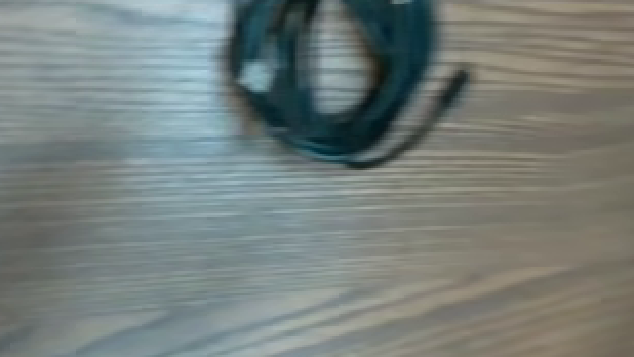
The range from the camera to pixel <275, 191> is 36.8 centimeters.
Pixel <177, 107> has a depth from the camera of 35.2 centimeters.
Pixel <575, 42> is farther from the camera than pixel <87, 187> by 7.1 centimeters.
